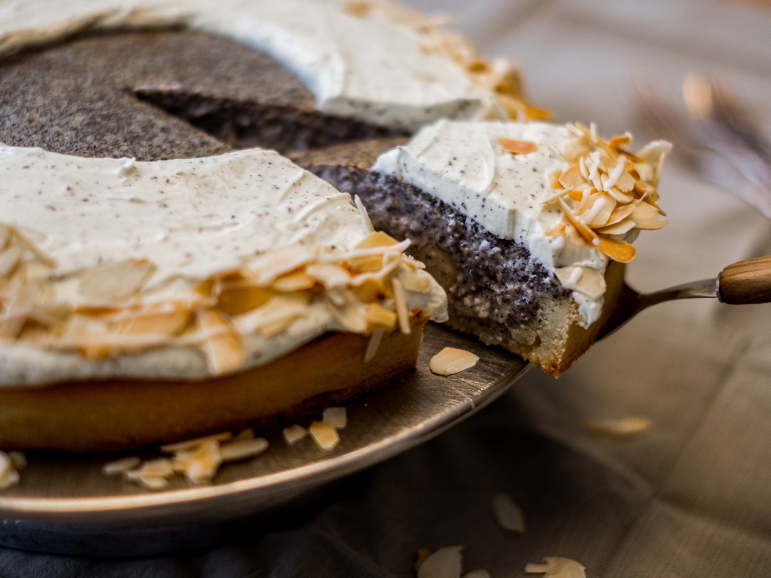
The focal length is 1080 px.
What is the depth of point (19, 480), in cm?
25.2
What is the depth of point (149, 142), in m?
0.318
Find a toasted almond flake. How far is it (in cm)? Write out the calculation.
Position in the image: (116, 279)
Edges: (80, 289), (155, 268)
Apparent size = sqrt((155 - 80)**2 + (289 - 268)**2) = 78 px
Real size ~ 1.8 cm
Depth = focal length * real size / apparent size = 1080 * 1.8 / 78 = 24.9 cm
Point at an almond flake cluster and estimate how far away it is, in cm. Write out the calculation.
Position in the image: (188, 460)
Edges: (105, 474), (266, 442)
Apparent size = sqrt((266 - 105)**2 + (474 - 442)**2) = 164 px
Real size ~ 3.9 cm
Depth = focal length * real size / apparent size = 1080 * 3.9 / 164 = 25.7 cm
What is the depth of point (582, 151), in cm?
31.7
